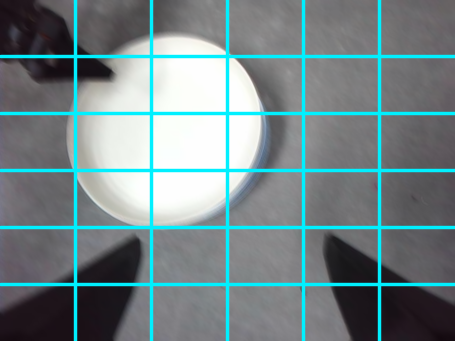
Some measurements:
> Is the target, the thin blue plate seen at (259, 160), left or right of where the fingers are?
right
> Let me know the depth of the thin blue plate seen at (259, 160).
346 mm
